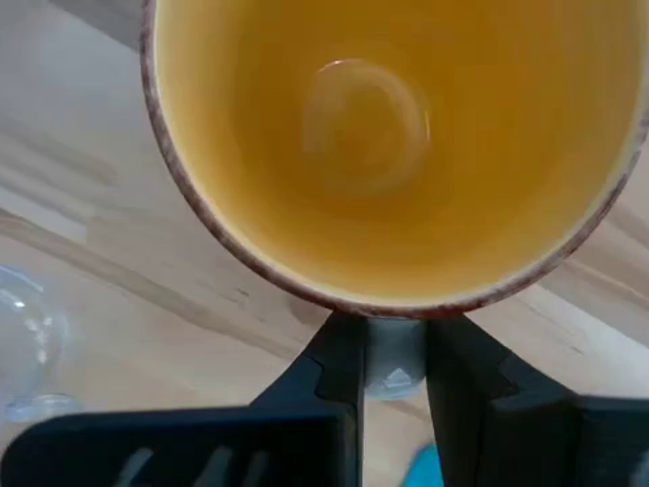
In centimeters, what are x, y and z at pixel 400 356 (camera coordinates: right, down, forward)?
(1.7, 2.4, 9.3)

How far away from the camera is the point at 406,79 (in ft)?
0.50

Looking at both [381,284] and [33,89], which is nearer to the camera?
[381,284]

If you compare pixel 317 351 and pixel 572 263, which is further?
pixel 572 263

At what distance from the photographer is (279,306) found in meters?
0.21

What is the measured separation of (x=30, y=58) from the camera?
185 millimetres

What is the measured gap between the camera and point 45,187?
0.20 metres

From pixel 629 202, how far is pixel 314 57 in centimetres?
17.4

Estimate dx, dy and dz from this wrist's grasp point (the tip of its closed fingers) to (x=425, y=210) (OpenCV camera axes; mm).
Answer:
(11, -28, 17)

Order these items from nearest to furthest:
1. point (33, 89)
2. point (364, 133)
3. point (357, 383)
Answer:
1. point (357, 383)
2. point (364, 133)
3. point (33, 89)

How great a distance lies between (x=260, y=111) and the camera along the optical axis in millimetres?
121

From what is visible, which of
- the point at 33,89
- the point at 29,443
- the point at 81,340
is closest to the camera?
the point at 29,443

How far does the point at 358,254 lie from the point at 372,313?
0.03 metres

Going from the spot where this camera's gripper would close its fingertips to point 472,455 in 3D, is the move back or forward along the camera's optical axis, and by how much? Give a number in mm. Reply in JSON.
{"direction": "back", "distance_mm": 42}

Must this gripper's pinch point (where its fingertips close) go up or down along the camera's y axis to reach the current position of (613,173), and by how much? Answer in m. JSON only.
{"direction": "up", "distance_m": 0.030}

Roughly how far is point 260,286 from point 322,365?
144mm

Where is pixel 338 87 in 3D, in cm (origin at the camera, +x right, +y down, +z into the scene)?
(0.5, -5.7, 15.9)

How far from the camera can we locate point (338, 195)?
16.6 centimetres

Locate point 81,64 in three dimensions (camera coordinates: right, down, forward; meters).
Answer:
(-0.100, -0.074, 0.186)

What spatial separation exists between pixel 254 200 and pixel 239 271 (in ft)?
0.39

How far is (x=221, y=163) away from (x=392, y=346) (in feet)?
0.17

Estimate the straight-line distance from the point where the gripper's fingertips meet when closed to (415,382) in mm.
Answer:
18

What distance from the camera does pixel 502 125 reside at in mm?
108

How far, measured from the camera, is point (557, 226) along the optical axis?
0.07m

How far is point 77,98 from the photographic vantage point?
0.19m

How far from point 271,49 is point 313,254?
0.207ft

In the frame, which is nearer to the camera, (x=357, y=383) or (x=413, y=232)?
(x=357, y=383)
